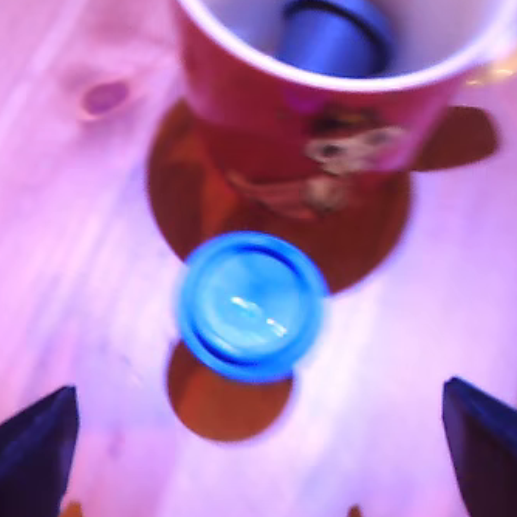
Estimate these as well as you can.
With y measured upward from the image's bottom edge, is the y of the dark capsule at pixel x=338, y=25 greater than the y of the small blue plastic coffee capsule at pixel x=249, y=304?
yes
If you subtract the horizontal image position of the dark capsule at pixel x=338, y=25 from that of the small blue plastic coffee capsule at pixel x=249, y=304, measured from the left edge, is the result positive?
no
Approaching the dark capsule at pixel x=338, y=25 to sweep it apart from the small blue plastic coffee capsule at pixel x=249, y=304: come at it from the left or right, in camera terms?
left
